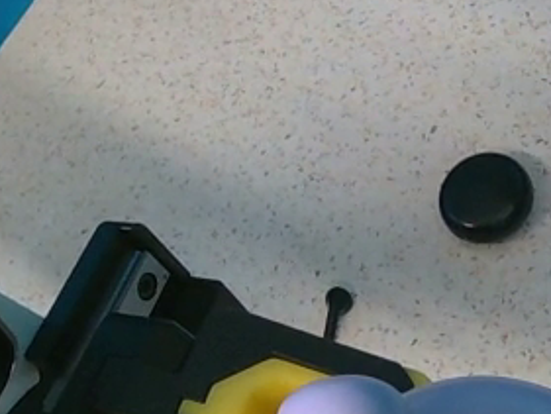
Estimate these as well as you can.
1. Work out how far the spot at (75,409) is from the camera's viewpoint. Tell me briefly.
It's 148mm away.
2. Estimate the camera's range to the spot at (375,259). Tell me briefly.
The depth is 421mm.
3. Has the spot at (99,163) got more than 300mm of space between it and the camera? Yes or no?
yes
